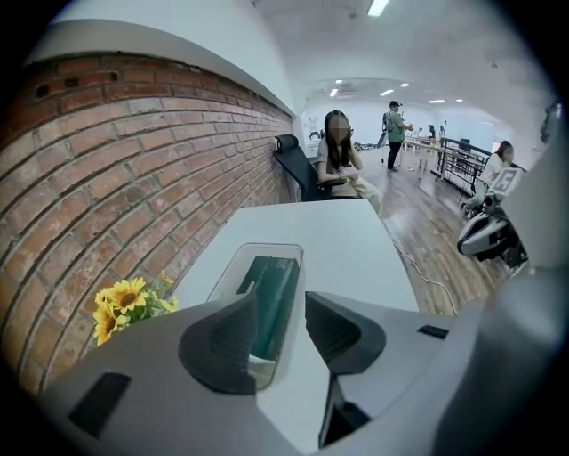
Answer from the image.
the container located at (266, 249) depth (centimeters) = 39.1
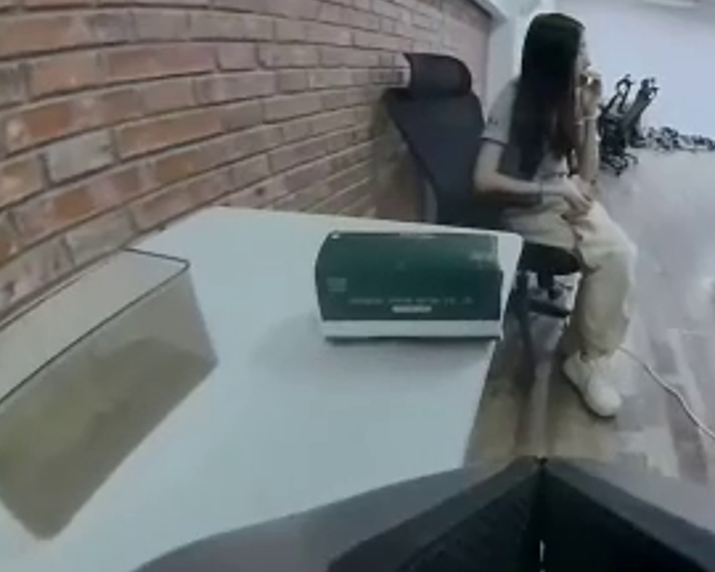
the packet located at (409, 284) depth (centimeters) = 33.4
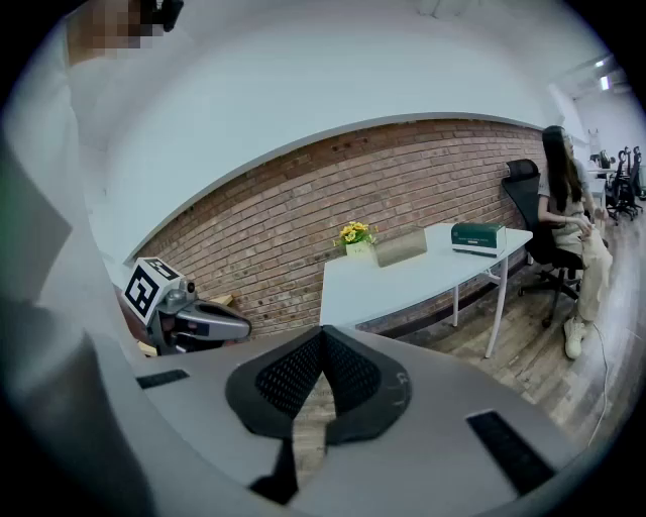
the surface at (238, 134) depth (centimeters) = 67.4
